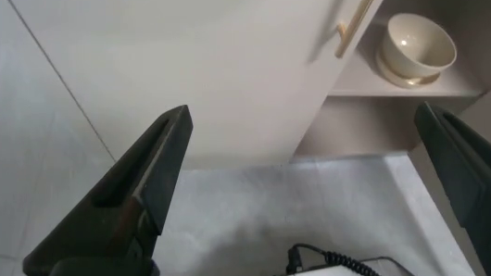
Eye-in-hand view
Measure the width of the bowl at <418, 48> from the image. 14.1 cm
